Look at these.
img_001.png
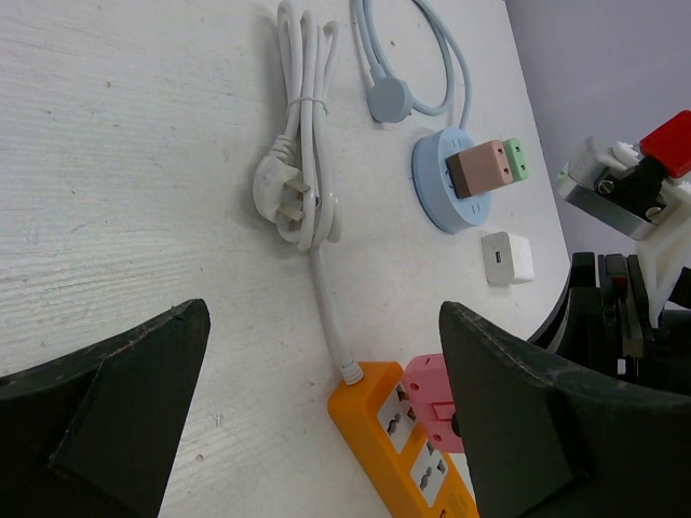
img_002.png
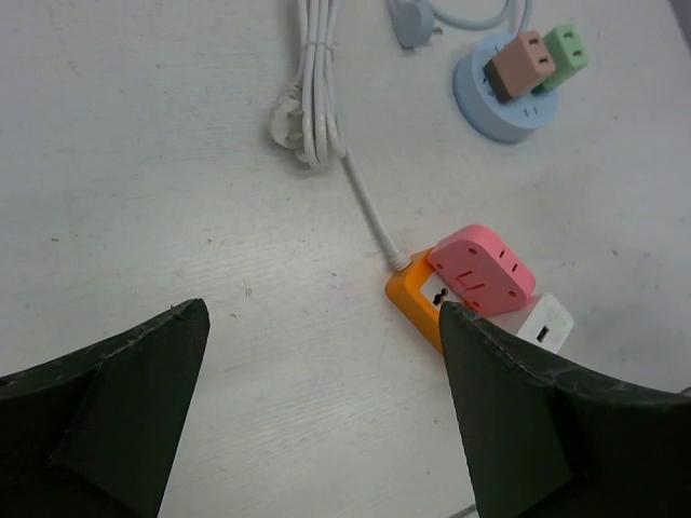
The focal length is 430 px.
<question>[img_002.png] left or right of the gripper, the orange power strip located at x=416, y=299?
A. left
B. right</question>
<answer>B</answer>
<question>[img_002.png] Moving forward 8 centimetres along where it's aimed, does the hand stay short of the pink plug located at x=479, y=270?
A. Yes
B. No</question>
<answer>A</answer>
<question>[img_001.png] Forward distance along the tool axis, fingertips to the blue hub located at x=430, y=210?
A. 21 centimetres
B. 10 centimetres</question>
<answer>A</answer>
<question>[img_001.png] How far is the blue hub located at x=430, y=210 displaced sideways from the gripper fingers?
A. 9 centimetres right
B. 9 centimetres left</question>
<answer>A</answer>
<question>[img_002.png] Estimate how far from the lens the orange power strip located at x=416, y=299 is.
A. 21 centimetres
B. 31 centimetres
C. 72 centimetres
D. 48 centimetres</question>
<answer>B</answer>
